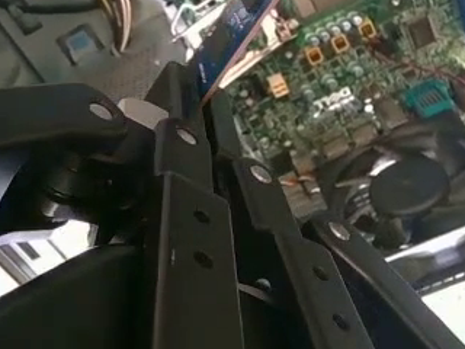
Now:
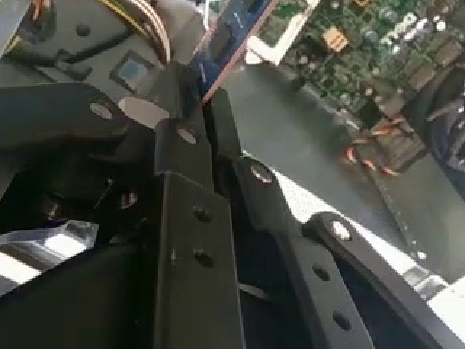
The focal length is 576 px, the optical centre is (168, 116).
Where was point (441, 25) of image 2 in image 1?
[369, 107]
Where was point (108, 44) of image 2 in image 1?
[68, 8]
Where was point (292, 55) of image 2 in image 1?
[234, 86]
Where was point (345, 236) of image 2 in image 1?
on the gripper
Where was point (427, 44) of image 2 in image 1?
[350, 120]
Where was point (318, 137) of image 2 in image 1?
hidden
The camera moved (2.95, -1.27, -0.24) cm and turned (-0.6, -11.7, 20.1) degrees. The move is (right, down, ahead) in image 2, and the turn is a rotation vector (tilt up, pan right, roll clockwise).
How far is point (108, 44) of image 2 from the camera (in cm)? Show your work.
Match in image 1: (68, 8)
Lens distortion: small
Without the rotation = (68, 8) rotated by (0.6, 11.7, -20.1) degrees = (153, 24)
Shift in x = 153 - 108 = 45 px
Pixels from centre = 153 - 168 = -15 px
Depth = (focal length * move right - pixels from centre * move ahead) / shift = (576 * 2.95 - (-15) * (-0.24)) / 45 = (1699.2 - 3.6) / 45 = 1695.6 / 45 = 37.7 cm
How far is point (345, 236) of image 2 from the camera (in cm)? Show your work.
Match in image 1: it moves with the camera, so can't triangulate
Depth by eye: about 11.1 cm
